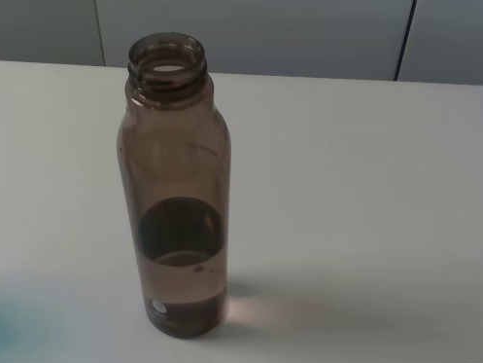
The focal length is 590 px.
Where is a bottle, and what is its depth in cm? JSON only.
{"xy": [173, 133], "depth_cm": 31.3}
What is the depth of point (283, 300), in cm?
46.5
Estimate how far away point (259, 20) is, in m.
0.76
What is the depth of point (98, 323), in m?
0.45
